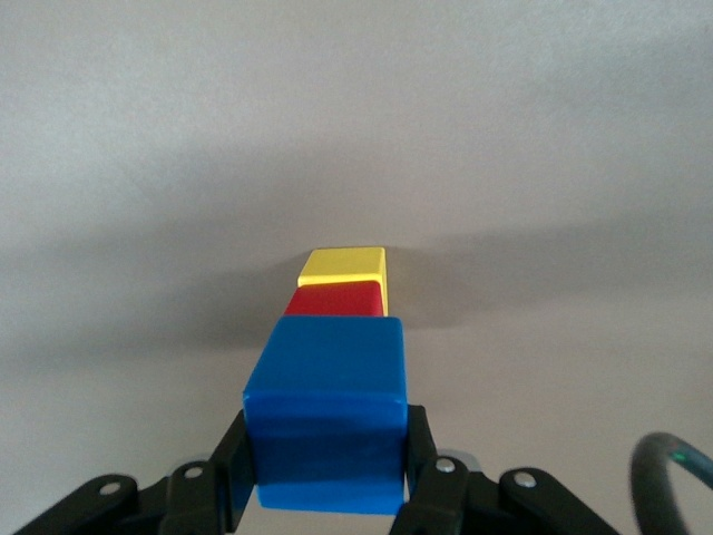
Any idea how wide the blue block @ column 326, row 400 is? (in cm)

5.0

What's the camera's distance to the red block @ column 335, row 301? (in cm)

22.7

In terms of depth, which comes first from the camera: the blue block @ column 326, row 400 or the yellow cube?

blue block

